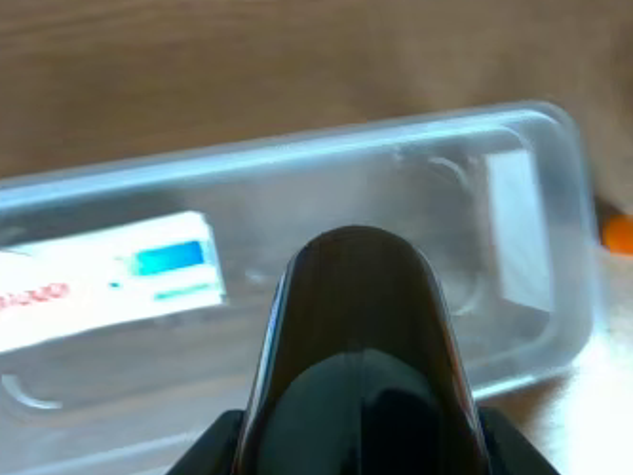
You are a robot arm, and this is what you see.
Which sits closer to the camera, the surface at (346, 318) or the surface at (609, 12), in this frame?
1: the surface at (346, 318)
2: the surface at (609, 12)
1
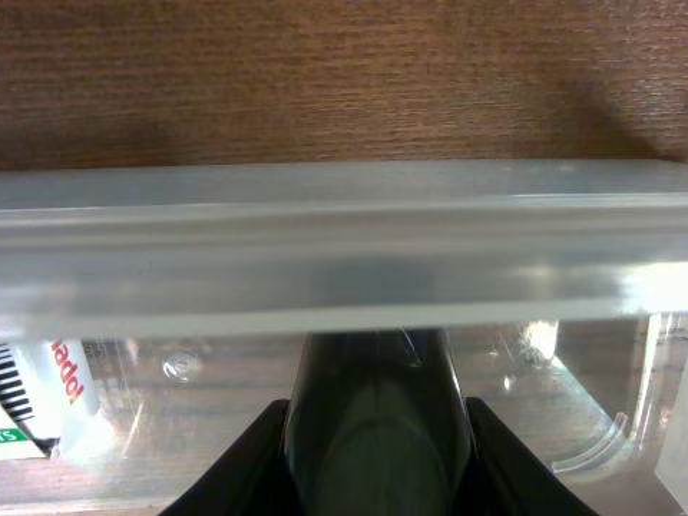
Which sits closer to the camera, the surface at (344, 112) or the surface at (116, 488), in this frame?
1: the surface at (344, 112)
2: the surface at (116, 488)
1
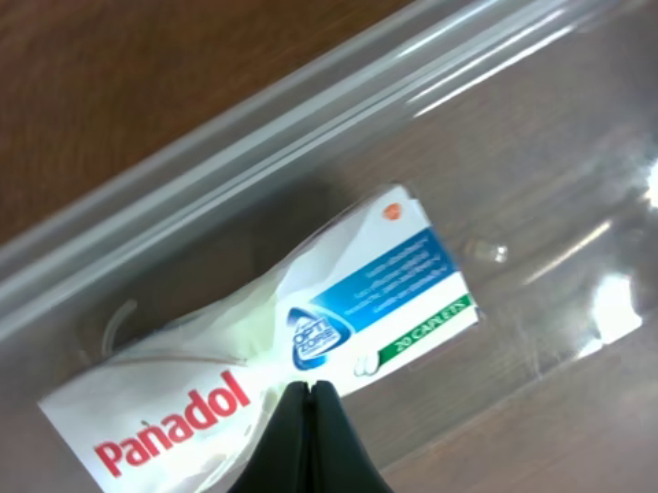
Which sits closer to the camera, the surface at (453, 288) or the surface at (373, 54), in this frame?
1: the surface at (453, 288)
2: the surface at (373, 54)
1
